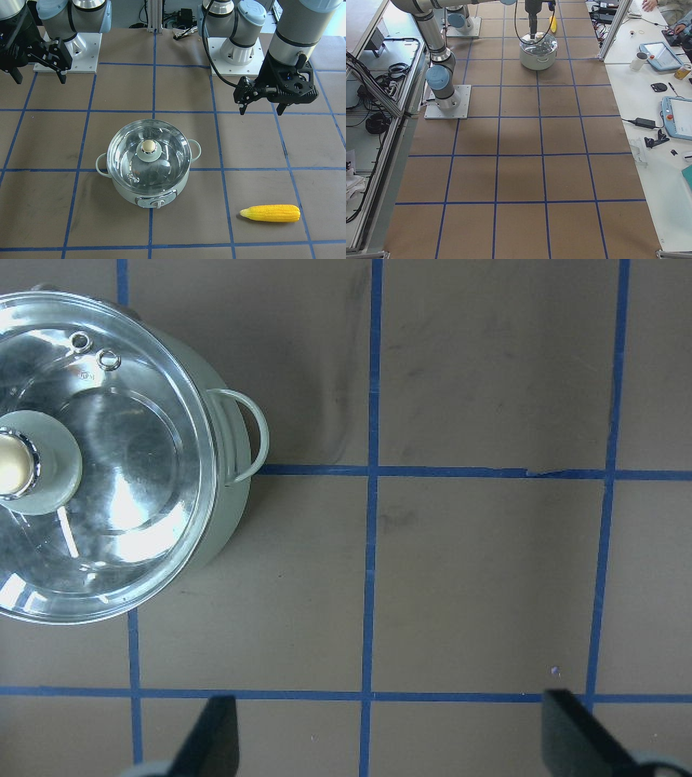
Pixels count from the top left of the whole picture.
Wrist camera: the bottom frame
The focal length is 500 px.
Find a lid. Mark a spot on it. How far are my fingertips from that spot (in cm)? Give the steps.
Where the fingertips would meet: at (386, 702), depth ≈ 16.0 cm
Lid: at (107, 464), depth ≈ 42.1 cm
Ahead = object depth - fingertip depth = 42.1 - 16.0 = 26.1 cm
Right of the fingertips ≈ -21.8 cm
Down from the fingertips ≈ -10.2 cm
Distance = sqrt(ahead^2 + right^2 + down^2) = sqrt(26.1^2 + (-21.8)^2 + (-10.2)^2) = 35.5 cm
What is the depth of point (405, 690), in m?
0.530
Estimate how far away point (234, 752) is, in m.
0.141
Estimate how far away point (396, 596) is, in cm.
51.6
